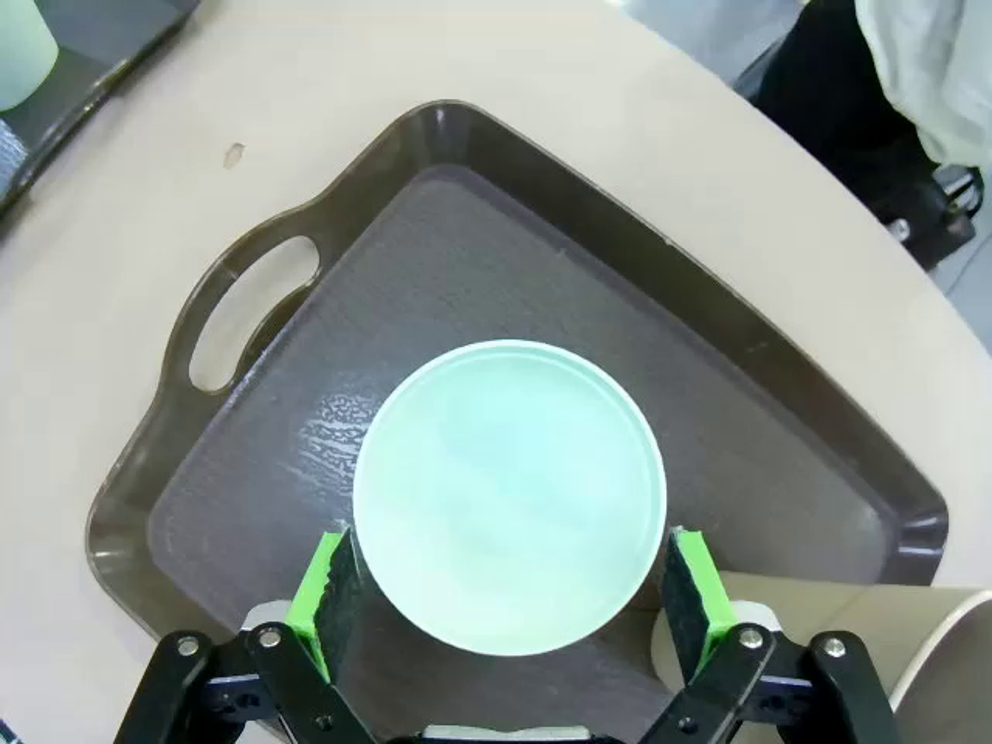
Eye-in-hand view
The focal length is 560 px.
- Looking at the picture, what's the actual width of the mint green round bowl? Use a full sentence.
- The true width of the mint green round bowl is 111 mm.
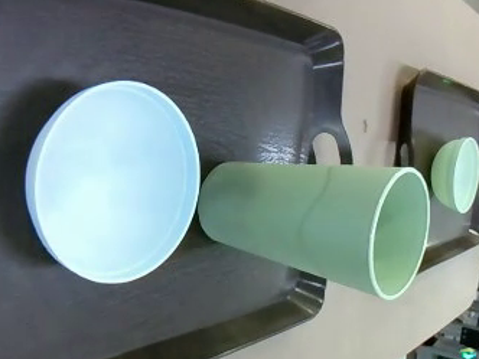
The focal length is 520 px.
- Looking at the picture, what's the actual width of the light green cup near (348,225)? Use a full sentence.
- The true width of the light green cup near (348,225) is 72 mm.
